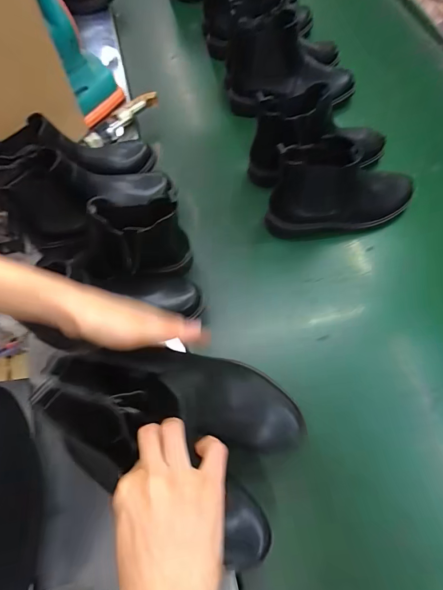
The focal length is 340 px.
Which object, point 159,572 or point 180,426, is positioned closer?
point 159,572

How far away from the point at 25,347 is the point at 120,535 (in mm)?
1189

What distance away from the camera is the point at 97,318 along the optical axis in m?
0.288

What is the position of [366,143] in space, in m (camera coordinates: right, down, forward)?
(0.282, -0.295, 0.662)

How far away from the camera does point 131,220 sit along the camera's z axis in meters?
0.428

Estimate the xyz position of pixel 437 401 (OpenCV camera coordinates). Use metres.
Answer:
(0.530, 0.261, 0.833)

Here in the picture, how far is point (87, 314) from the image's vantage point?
0.936 feet

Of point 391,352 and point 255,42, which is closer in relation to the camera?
point 255,42

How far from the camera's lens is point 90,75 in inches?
27.64

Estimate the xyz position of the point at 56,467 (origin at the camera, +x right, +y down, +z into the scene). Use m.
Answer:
(-0.225, 0.236, 0.462)

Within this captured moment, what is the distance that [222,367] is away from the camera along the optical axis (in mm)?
410

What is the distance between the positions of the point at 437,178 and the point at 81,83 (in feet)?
2.466

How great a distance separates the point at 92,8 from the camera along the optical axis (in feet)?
3.036

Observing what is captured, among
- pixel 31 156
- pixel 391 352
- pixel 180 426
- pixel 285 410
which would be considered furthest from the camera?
pixel 391 352

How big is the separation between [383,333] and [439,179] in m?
0.399

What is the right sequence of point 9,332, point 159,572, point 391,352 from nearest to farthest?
point 159,572 → point 391,352 → point 9,332

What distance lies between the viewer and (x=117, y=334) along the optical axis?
0.294 m

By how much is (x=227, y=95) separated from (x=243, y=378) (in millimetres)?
676

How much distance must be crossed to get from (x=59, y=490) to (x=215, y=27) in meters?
1.018

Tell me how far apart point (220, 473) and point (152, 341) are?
12.2 cm

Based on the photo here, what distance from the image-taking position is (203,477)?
0.240 meters

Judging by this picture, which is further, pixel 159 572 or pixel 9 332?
pixel 9 332

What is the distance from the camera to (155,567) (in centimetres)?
20.5
